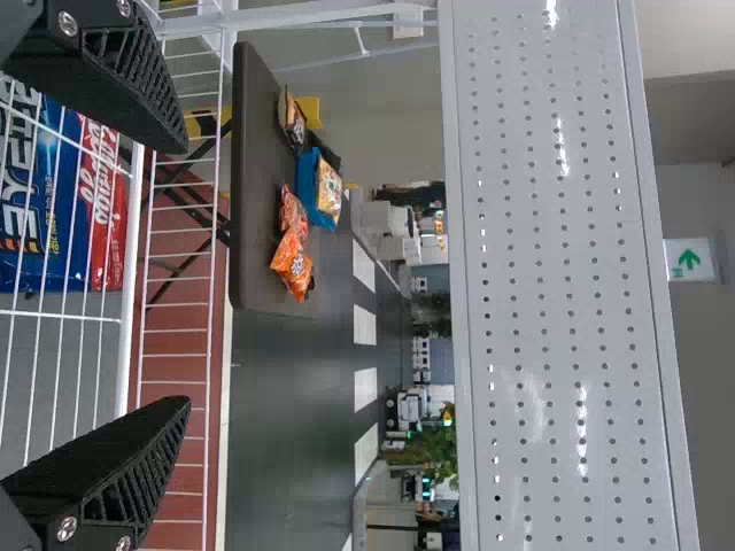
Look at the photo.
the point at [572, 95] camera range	44.0 cm
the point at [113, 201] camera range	48.3 cm
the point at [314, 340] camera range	434.2 cm
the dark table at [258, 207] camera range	131.9 cm
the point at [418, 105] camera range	174.9 cm
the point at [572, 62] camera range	44.5 cm
